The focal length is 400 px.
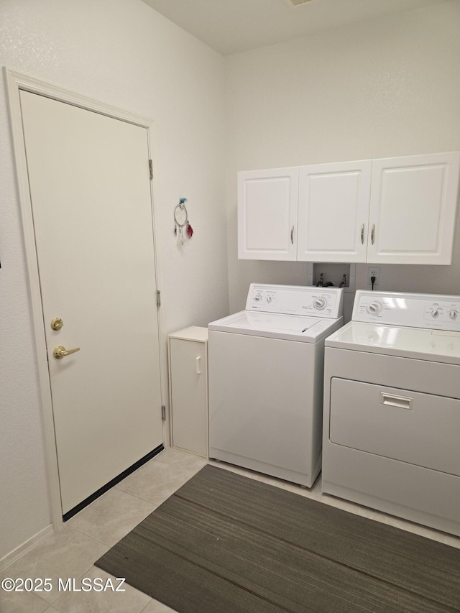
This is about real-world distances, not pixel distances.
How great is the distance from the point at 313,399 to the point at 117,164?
1674 mm

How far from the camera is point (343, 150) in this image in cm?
279

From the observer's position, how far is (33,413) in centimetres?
188

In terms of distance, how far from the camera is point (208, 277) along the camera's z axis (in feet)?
10.2

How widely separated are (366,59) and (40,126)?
81.1 inches

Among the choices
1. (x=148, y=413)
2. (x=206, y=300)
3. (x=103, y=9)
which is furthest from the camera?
(x=206, y=300)

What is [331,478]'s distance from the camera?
2232mm

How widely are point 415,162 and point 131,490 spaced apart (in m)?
2.46

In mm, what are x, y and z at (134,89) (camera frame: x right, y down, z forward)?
(-548, -1239, 2311)

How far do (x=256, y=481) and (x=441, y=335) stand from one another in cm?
135

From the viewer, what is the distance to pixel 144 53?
7.77 ft

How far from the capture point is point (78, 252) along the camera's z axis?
203 centimetres

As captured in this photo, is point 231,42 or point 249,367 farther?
point 231,42

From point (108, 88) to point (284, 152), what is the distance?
4.43ft

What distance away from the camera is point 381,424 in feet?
6.73

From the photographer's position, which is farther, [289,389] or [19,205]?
[289,389]

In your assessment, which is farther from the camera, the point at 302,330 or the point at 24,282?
the point at 302,330

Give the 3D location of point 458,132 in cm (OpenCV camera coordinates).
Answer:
(138, -105, 244)

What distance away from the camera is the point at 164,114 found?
2570 mm

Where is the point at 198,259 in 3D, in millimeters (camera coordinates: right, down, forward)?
(-231, -345, 2992)

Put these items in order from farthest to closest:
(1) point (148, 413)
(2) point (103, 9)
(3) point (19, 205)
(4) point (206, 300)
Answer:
(4) point (206, 300) → (1) point (148, 413) → (2) point (103, 9) → (3) point (19, 205)

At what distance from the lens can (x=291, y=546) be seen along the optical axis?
1.92 meters

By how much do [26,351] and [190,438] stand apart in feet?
4.27
